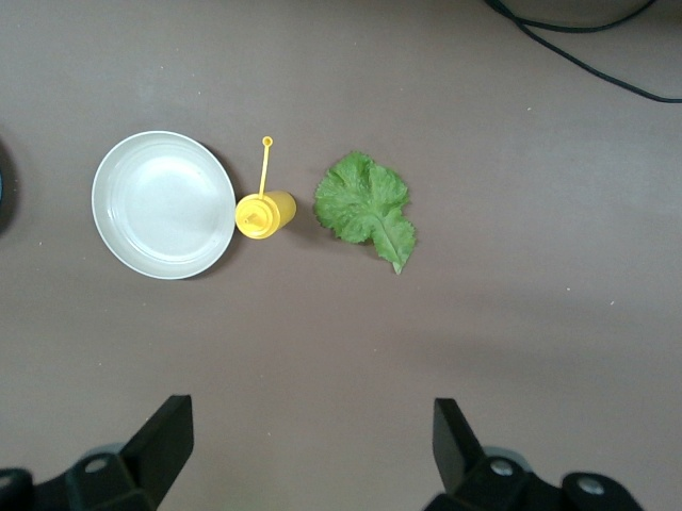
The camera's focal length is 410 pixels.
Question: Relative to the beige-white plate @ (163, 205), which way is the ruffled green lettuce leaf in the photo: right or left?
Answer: Right

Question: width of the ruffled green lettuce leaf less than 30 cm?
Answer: Yes

